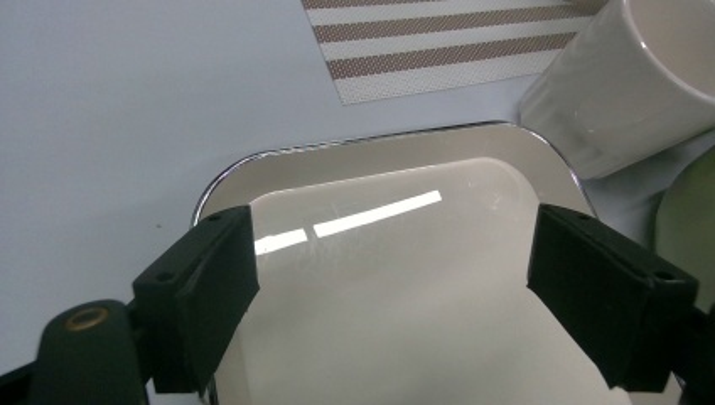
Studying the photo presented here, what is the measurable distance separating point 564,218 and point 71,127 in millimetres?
172

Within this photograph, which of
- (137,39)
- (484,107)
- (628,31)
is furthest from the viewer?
(484,107)

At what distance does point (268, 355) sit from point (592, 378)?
0.425 feet

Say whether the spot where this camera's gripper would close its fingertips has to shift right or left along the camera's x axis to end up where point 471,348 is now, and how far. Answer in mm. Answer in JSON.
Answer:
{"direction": "right", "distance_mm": 34}

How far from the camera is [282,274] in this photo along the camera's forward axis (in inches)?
5.38

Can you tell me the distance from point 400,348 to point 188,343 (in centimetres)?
9.1

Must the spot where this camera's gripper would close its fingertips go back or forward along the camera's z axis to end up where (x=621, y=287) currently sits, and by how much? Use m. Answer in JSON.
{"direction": "back", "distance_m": 0.047}

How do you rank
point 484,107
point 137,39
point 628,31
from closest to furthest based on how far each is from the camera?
point 628,31, point 137,39, point 484,107

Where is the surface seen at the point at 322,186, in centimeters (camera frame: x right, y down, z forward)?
(-1.5, -0.7, 15.1)

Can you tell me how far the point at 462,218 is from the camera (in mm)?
161

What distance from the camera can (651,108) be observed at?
0.435ft

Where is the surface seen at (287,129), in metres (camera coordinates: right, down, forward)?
(-0.031, -0.032, 0.161)

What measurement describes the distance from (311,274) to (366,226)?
30 mm

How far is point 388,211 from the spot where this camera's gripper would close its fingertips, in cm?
4.2

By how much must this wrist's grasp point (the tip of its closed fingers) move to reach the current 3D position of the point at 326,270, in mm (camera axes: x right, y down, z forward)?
(-22, 19, 27)

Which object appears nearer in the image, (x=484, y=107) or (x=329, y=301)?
(x=329, y=301)

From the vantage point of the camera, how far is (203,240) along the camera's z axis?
0.250 feet

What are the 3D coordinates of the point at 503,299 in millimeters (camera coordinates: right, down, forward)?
(60, 40, 152)

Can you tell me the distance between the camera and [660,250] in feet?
0.548

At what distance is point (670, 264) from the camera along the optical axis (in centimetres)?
6.7

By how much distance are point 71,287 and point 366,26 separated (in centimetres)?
17.4

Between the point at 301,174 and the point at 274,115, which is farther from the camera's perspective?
the point at 274,115

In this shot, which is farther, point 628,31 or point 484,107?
point 484,107

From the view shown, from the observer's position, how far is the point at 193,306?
0.064 metres

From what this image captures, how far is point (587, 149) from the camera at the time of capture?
0.526ft

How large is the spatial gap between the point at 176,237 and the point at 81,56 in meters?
0.091

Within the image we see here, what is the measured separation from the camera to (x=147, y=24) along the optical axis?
0.165 m
